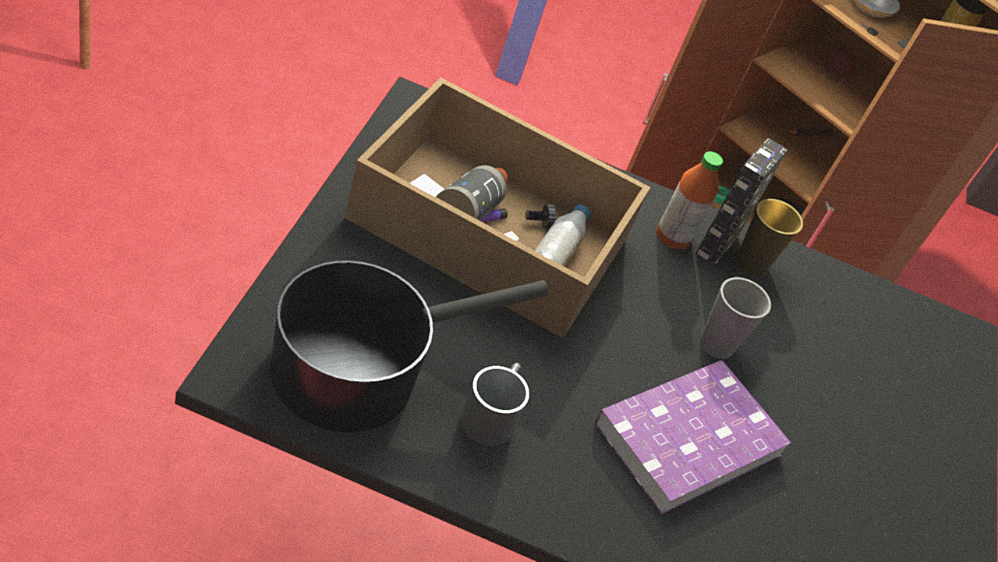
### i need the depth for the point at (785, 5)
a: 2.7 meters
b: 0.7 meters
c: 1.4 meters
a

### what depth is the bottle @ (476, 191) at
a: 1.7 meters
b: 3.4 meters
a

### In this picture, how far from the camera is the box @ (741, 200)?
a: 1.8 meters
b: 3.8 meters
a

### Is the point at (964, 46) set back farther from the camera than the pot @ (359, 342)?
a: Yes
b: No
a

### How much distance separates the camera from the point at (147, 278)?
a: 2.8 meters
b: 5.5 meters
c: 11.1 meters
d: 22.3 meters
a

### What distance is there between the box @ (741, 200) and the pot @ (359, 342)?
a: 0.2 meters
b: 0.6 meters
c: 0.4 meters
b

